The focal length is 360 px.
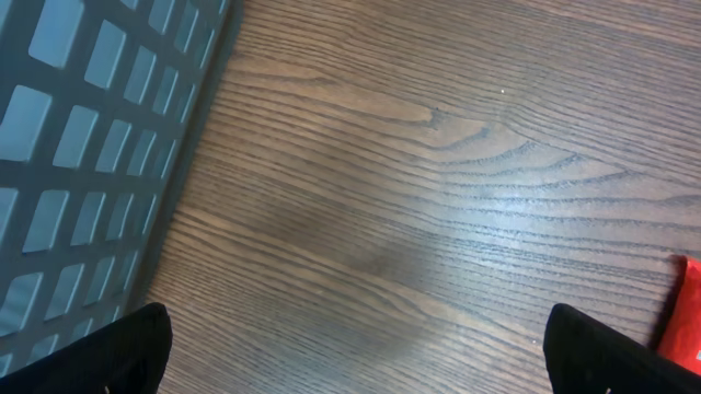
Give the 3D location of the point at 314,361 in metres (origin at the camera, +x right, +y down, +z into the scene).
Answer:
(-0.026, 0.115, 0.248)

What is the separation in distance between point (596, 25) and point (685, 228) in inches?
5.81

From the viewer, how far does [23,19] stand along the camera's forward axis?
0.364ft

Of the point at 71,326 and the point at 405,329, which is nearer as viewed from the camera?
the point at 71,326

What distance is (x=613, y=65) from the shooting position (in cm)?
24.0

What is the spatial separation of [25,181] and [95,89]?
0.148 ft

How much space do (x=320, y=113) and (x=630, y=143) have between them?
0.212 meters

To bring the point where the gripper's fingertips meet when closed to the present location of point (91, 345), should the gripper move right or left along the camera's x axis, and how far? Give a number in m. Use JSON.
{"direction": "left", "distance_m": 0.049}

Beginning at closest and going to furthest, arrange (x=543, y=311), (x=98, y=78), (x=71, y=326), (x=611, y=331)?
(x=611, y=331), (x=98, y=78), (x=71, y=326), (x=543, y=311)

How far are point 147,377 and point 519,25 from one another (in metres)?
0.286

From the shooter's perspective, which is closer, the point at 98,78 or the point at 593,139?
the point at 98,78

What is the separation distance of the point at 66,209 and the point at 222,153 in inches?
4.84

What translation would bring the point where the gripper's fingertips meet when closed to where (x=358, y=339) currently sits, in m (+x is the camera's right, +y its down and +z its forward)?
(0.005, 0.065, 0.151)

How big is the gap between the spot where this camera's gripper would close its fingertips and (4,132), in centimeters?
12.7

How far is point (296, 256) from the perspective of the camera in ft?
0.833

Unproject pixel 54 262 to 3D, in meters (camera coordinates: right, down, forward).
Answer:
(-0.129, 0.028, 0.152)

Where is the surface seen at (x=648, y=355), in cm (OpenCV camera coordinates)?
(5.7, 3.0, 6.8)

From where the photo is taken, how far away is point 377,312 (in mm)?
246

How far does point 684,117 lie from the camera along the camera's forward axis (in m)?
0.233

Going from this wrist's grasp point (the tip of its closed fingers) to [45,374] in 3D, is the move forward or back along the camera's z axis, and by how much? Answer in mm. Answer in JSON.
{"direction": "back", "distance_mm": 37}

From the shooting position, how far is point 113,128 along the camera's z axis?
0.163 meters

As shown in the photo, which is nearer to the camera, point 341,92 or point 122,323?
point 122,323

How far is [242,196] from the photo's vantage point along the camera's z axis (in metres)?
0.261

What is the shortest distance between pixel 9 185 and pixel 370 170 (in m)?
0.186

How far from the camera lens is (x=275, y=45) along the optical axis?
0.870 ft

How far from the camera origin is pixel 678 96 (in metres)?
0.235

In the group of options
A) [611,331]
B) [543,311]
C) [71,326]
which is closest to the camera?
[611,331]
